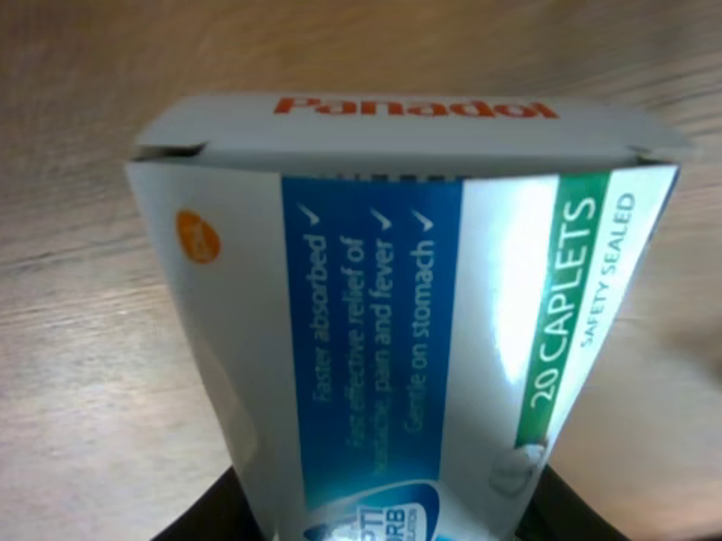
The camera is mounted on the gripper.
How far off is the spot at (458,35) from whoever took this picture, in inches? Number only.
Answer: 5.6
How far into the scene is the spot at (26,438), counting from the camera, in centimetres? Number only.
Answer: 22.3
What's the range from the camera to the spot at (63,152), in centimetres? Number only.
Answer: 15.5
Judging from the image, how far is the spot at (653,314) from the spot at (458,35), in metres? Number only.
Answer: 0.153
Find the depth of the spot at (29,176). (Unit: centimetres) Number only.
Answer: 15.8
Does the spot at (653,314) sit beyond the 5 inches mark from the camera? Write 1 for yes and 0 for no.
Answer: 1
